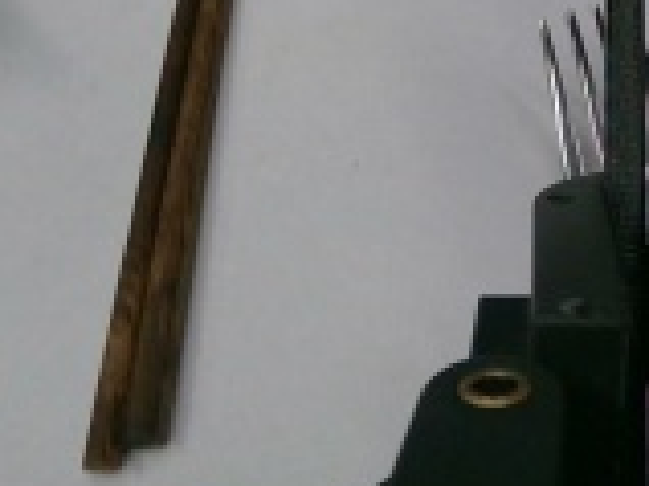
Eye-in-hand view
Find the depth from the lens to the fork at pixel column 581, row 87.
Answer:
It's about 17.7 centimetres away.
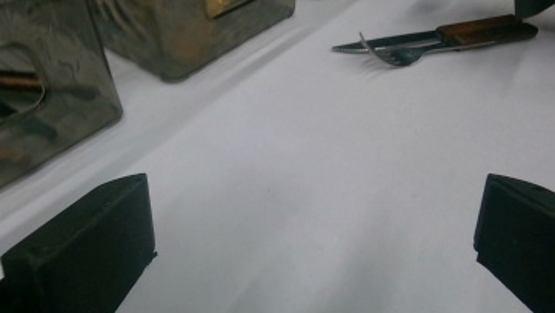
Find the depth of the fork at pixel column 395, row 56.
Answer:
It's about 26.6 centimetres away.
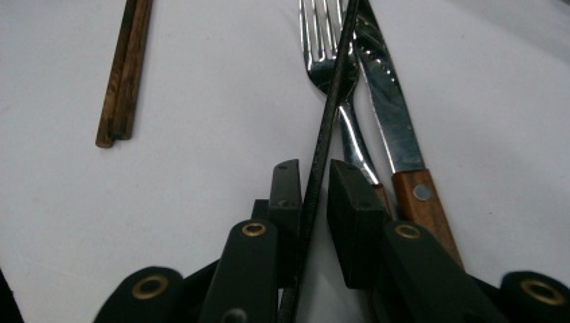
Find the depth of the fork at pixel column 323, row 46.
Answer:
It's about 14.0 centimetres away.
